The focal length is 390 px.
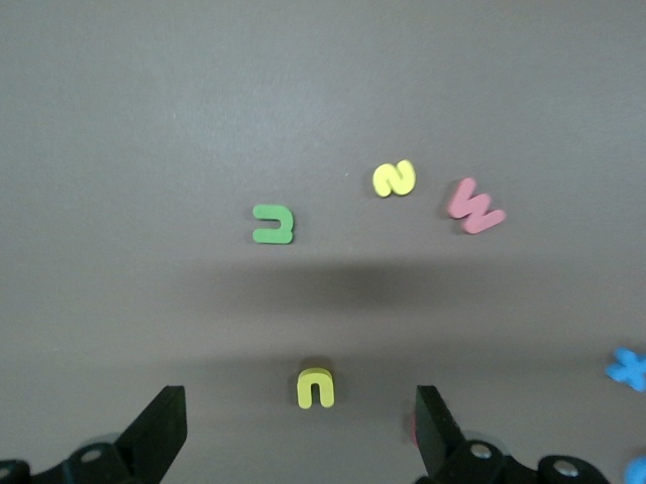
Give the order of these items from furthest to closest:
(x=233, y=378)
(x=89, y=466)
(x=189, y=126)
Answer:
(x=233, y=378), (x=189, y=126), (x=89, y=466)

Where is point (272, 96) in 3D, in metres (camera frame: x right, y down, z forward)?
(-0.032, -0.090, 0.234)

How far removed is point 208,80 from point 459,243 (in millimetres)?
184

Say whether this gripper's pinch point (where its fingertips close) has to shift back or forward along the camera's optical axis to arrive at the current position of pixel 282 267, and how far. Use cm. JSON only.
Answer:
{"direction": "forward", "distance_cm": 8.3}

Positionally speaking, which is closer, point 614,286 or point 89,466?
point 89,466

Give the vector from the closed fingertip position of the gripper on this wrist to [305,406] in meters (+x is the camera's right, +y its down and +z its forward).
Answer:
(-0.003, 0.042, 0.089)

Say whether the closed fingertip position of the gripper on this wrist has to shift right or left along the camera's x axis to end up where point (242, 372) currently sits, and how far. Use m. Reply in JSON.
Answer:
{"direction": "left", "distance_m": 0.044}

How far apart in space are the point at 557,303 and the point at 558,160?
0.305 ft

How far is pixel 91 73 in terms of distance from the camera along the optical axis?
22.8 cm

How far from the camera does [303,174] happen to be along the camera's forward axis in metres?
0.24

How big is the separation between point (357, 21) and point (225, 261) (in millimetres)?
165

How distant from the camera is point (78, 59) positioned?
22.7 cm

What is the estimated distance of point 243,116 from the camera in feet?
0.77

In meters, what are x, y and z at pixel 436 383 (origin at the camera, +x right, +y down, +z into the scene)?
(0.074, 0.092, 0.262)

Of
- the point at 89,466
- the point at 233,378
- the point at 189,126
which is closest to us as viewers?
the point at 89,466

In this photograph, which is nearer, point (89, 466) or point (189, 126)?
point (89, 466)

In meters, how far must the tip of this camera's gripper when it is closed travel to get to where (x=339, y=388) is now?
0.10

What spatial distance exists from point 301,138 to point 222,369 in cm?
15.6

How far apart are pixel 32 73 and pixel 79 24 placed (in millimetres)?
39

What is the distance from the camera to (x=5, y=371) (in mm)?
248

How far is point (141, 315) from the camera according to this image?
24.7 centimetres

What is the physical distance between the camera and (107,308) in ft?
0.81

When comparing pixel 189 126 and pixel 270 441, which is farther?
pixel 270 441

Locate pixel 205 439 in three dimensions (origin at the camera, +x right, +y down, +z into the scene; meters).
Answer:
(-0.081, 0.129, 0.260)

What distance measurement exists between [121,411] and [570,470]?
0.26 m

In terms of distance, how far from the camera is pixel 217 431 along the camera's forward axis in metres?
0.26

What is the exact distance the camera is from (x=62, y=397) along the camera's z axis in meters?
0.25
